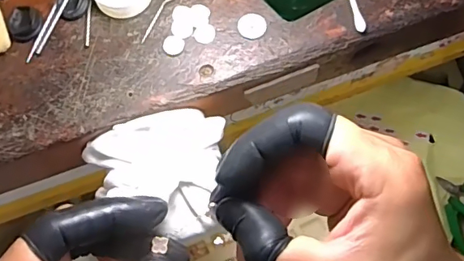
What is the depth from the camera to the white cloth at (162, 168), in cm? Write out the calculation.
Opposite edges: (81, 156), (220, 156)
Physical size across the line of sight ≈ 7.1 cm
Size in the image = 220 - 81 = 139 px
Focal length ≈ 490 px
Depth = focal length · physical size / size in the image = 490 · 7.1 / 139 = 25.0 cm
